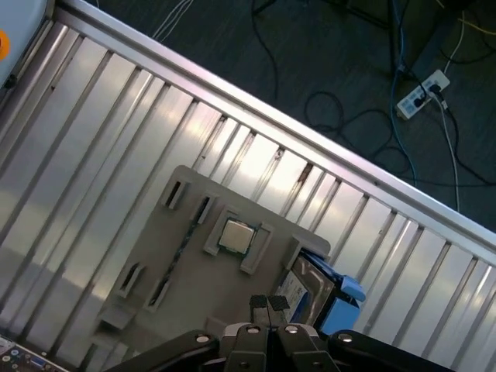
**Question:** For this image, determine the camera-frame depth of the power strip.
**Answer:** around 1.228 m

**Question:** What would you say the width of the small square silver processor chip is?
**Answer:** around 0.033 m

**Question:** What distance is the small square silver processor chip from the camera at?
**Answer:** around 0.349 m

